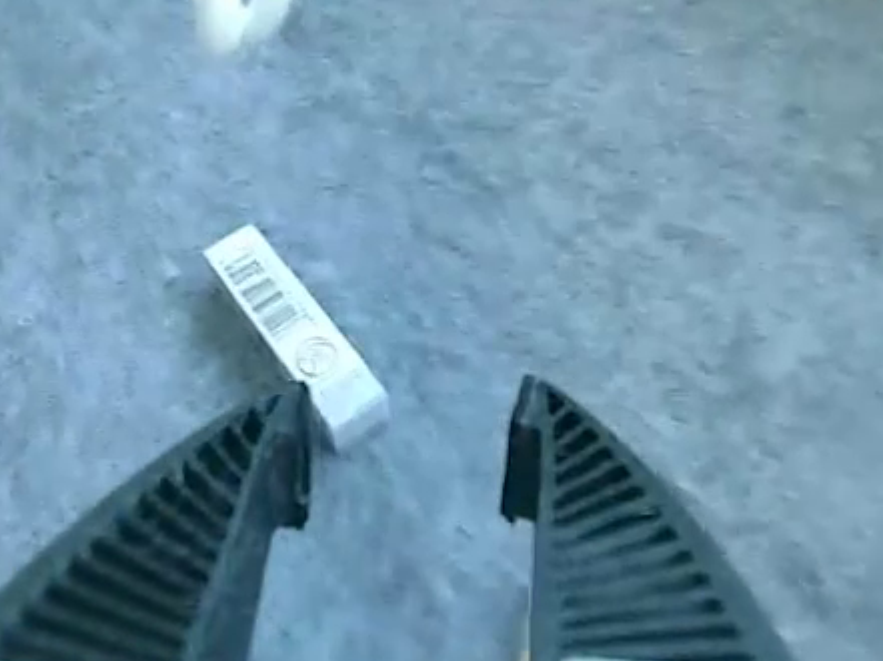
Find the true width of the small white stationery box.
0.015 m
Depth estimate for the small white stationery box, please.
0.215 m
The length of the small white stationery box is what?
0.062 m
